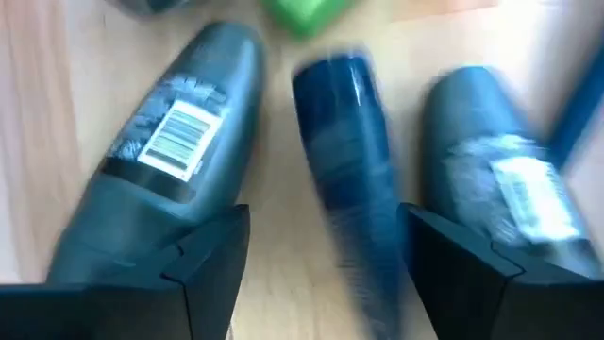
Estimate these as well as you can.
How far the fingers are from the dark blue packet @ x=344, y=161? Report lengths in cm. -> 3 centimeters
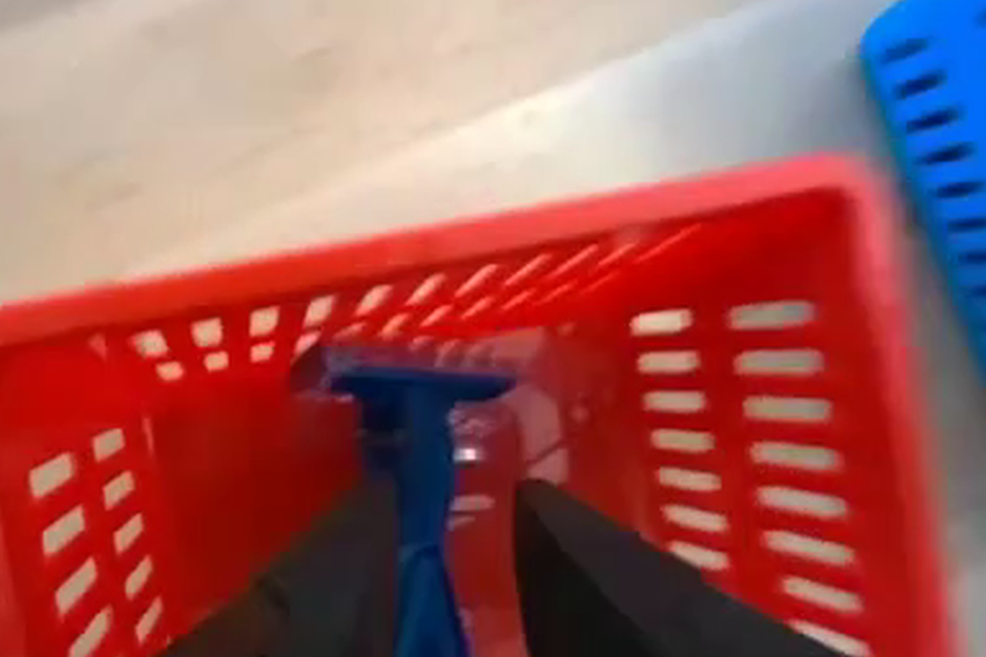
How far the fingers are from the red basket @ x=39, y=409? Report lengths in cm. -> 5 centimeters
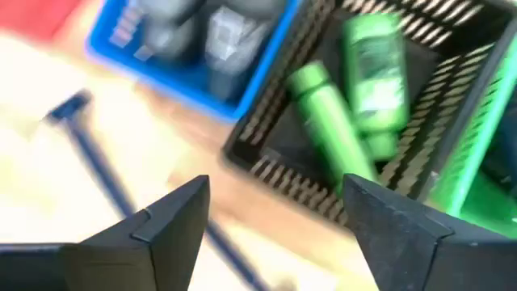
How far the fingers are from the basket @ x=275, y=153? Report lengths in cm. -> 10 centimeters
